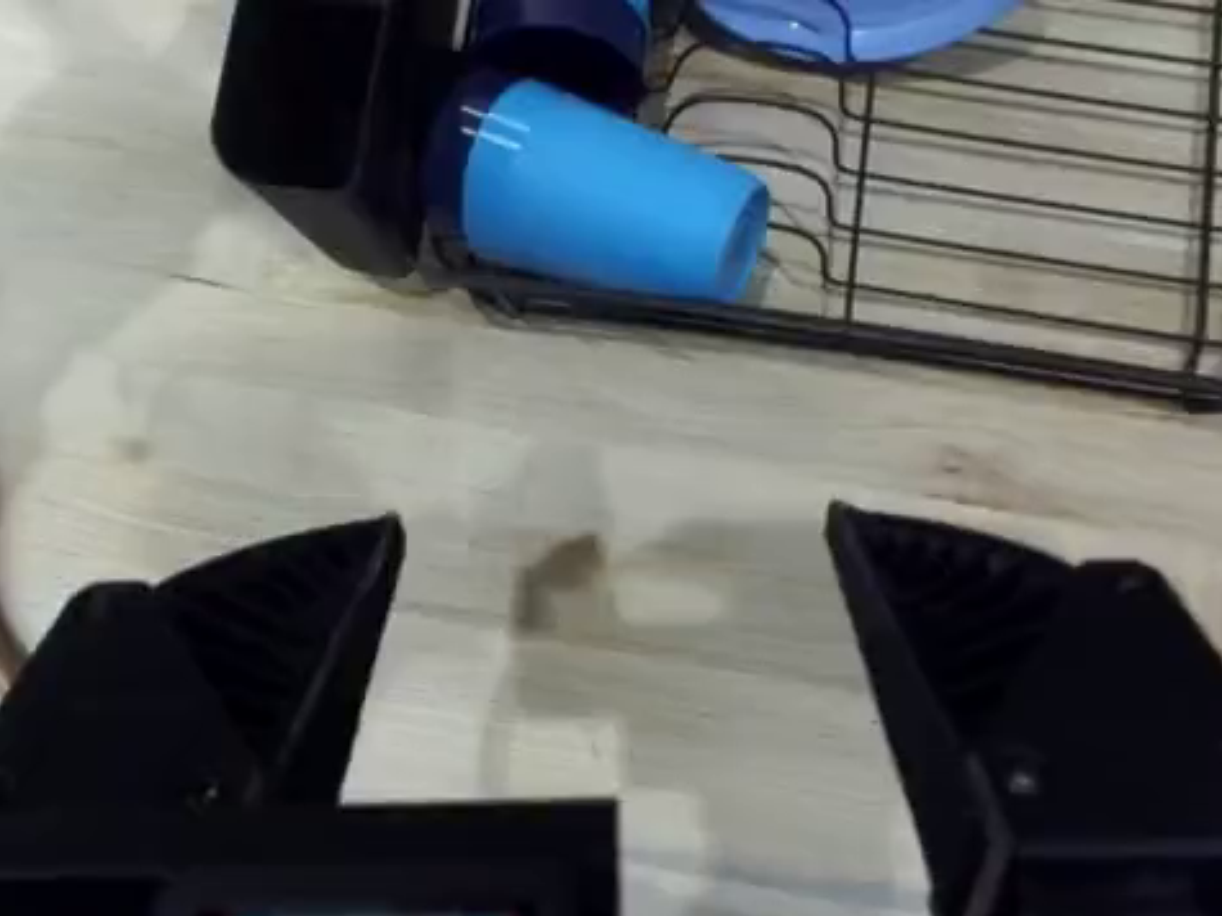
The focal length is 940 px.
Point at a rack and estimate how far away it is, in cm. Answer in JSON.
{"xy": [1068, 191], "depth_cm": 45.1}
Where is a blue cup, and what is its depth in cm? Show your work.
Position in the image: (582, 201)
Opposite edges: (430, 144), (757, 253)
Span in pixels = sqrt((757 - 430)^2 + (253 - 144)^2) = 345 px
Physical span: about 13.2 cm
Distance from the camera = focal length * physical span / span in pixels = 940 * 13.2 / 345 = 36.0 cm
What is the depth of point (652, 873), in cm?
40.9
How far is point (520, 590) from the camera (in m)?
0.426
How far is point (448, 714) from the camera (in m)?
0.419
